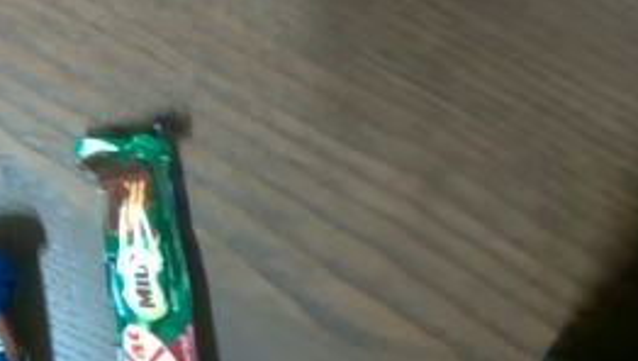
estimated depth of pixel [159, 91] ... 30.3 cm
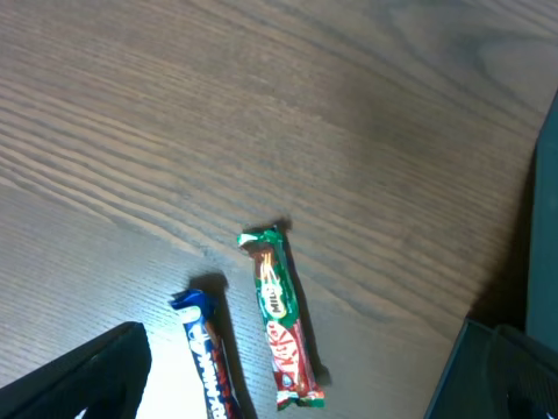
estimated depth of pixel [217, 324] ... 31.2 cm
